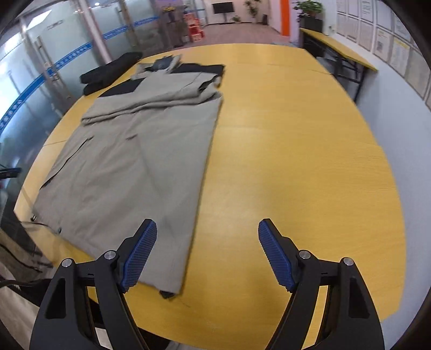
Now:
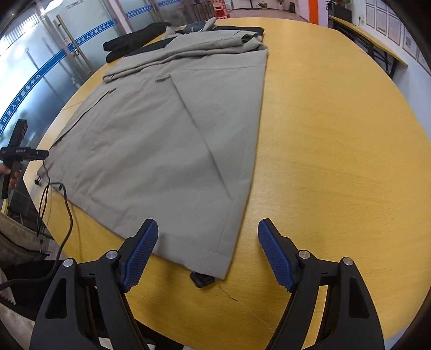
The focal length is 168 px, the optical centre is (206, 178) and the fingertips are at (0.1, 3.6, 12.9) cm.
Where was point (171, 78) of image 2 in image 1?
[138, 137]
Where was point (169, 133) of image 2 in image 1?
[139, 194]
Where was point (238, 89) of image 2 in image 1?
[189, 152]
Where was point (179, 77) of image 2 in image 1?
[144, 136]
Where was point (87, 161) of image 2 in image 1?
[80, 211]
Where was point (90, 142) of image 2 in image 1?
[79, 194]
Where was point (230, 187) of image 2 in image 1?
[178, 239]
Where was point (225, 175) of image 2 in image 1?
[176, 231]
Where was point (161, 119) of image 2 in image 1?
[132, 181]
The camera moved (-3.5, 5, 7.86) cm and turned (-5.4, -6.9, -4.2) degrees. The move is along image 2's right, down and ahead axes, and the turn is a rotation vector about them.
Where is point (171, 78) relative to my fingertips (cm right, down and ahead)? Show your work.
Same point in image 1: (138, 137)
Lens distortion: too large to triangulate
Depth ~ 26.6 cm
Right of the camera ~ -6.4 cm
Down from the camera ~ -18.5 cm
From the fingertips = (right, down, depth) - fingertips = (-6.4, -18.5, 26.6) - (0.1, 3.6, 12.9) = (-6.5, -22.1, 13.7) cm
Is that point where the fingertips would close? no
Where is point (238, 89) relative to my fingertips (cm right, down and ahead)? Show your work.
Same point in image 1: (189, 152)
Lens distortion: too large to triangulate
Depth ~ 20.3 cm
Right of the camera ~ 4.5 cm
Down from the camera ~ -12.1 cm
From the fingertips = (right, down, depth) - fingertips = (4.5, -12.1, 20.3) - (0.1, 3.6, 12.9) = (4.4, -15.7, 7.4) cm
Is that point where the fingertips would close? no
